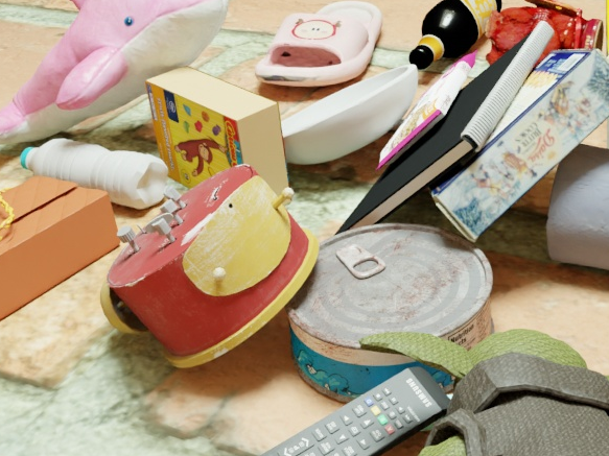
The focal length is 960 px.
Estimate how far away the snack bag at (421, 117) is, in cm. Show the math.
Opposite edges: (476, 59), (378, 164)
Physical span ~ 12.2 cm
Apparent span = sqrt((476 - 378)**2 + (164 - 59)**2) = 144 px
Depth = focal length * physical span / apparent span = 960 * 12.2 / 144 = 81.3 cm
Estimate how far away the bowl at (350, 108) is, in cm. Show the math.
Opposite edges: (285, 149), (417, 88)
Physical span ~ 12.4 cm
Apparent span = sqrt((417 - 285)**2 + (149 - 88)**2) = 145 px
Depth = focal length * physical span / apparent span = 960 * 12.4 / 145 = 82.1 cm
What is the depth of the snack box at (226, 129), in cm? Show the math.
Opposite edges: (154, 129), (282, 129)
Physical span ~ 10.4 cm
Apparent span = 282 - 154 = 128 px
Depth = focal length * physical span / apparent span = 960 * 10.4 / 128 = 78.0 cm
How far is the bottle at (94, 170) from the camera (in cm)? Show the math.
Opposite edges: (19, 156), (165, 189)
Physical span ~ 12.4 cm
Apparent span = sqrt((165 - 19)**2 + (189 - 156)**2) = 150 px
Depth = focal length * physical span / apparent span = 960 * 12.4 / 150 = 79.4 cm
